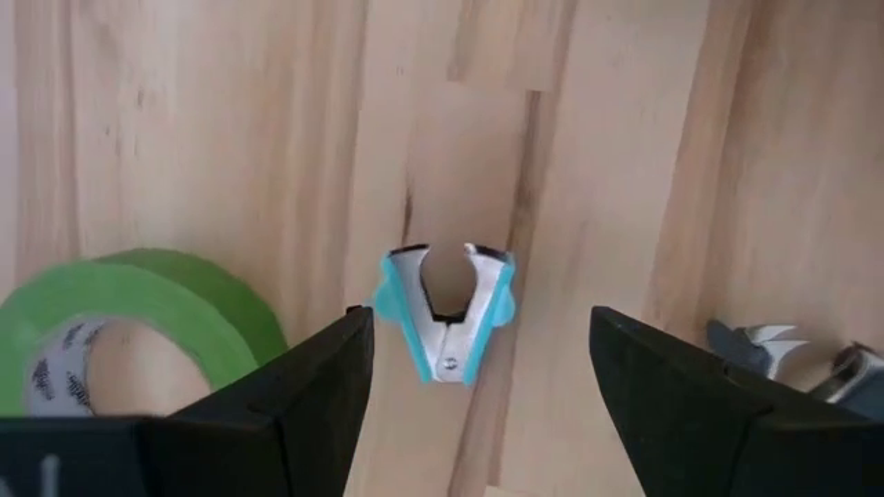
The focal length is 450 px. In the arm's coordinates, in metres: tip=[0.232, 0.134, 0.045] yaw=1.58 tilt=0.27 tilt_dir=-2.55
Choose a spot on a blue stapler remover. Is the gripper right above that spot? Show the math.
Blue stapler remover: at (450, 354)
Going straight down, the gripper lands at: (494, 297)
Offset right in the image ≈ -0.016 m
Offset up in the image ≈ -0.023 m
Image right, in the arm's axes = (cos(yaw), sin(yaw)) = (cos(1.58), sin(1.58)) = (-0.009, 1.000)
Image up, in the arm's axes = (-sin(yaw), cos(yaw)) = (-1.000, -0.009)
Move = offset right · image right + offset up · image up = -0.016 · (-0.009, 1.000) + (-0.023) · (-1.000, -0.009) = (0.023, -0.016) m
Target = tip + move = (0.232, 0.134) + (0.023, -0.016) = (0.255, 0.118) m
Length of the move = √(0.023² + (-0.016)²) = 0.028 m
Lined up (within 0.02 m)? 0.028 ≥ 0.02, so no
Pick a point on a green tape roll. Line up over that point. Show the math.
Green tape roll: at (125, 332)
Going straight down, the gripper lands at: (494, 297)
Offset right in the image ≈ -0.158 m
Offset up in the image ≈ -0.024 m
Image right, in the arm's axes = (cos(yaw), sin(yaw)) = (cos(1.58), sin(1.58)) = (-0.009, 1.000)
Image up, in the arm's axes = (-sin(yaw), cos(yaw)) = (-1.000, -0.009)
Move = offset right · image right + offset up · image up = -0.158 · (-0.009, 1.000) + (-0.024) · (-1.000, -0.009) = (0.025, -0.158) m
Target = tip + move = (0.232, 0.134) + (0.025, -0.158) = (0.257, -0.024) m
Length of the move = √(0.025² + (-0.158)²) = 0.160 m
Lined up already (within 0.02 m)? 0.160 ≥ 0.02, so no
